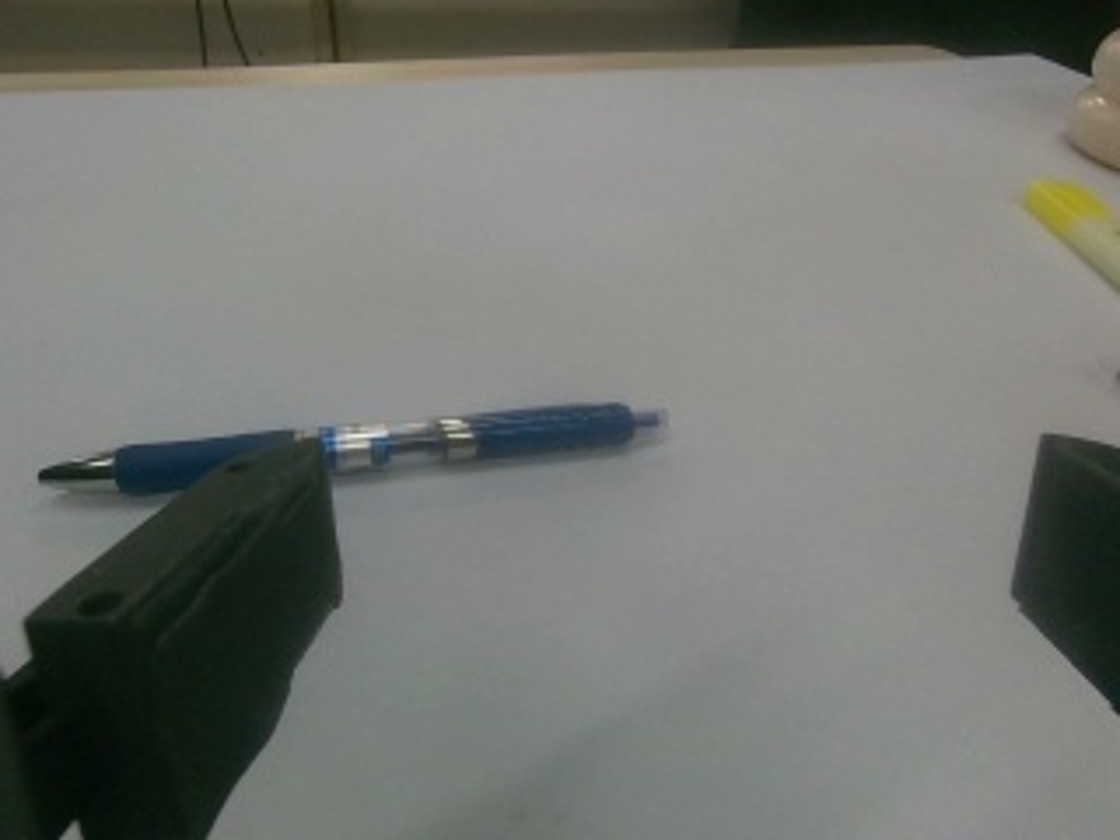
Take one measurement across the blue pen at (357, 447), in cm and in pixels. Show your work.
True size ≈ 15.2 cm
Endpoints: (40, 479), (666, 416)
Size in pixels = sqrt((666 - 40)^2 + (479 - 416)^2) = 629 px
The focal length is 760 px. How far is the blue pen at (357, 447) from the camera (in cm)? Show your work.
Depth = focal length * true size / size in pixels = 760 * 15.2 / 629 = 18.4 cm
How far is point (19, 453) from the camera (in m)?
0.18
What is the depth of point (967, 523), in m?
0.21
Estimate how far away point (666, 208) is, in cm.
32.8
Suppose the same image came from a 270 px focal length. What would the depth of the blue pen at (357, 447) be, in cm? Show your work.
Depth = focal length * true size / size in pixels = 270 * 15.2 / 629 = 6.5 cm
